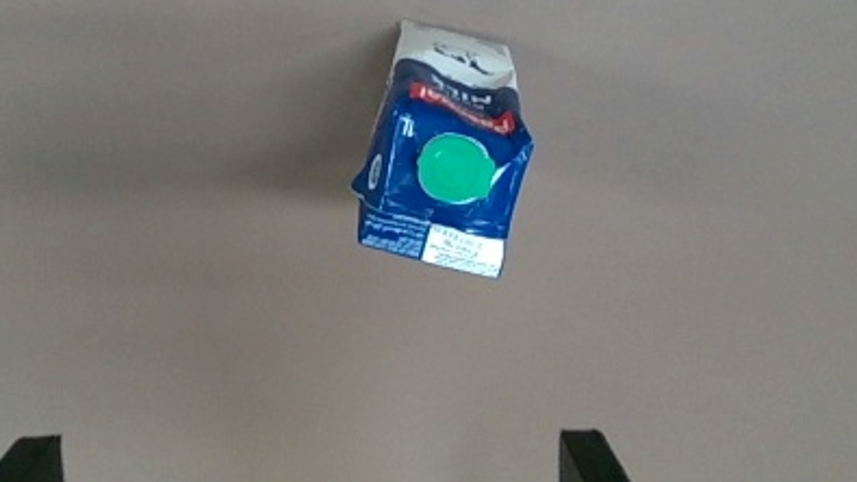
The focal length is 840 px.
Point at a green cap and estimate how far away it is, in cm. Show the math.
Position in the image: (456, 163)
Edges: (419, 168), (495, 168)
Size in pixels = 495 - 419 = 76 px
True size ~ 3.5 cm
Depth = focal length * true size / size in pixels = 840 * 3.5 / 76 = 38.7 cm
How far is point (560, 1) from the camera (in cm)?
56.7
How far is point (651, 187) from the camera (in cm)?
60.2
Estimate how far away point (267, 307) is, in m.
0.638
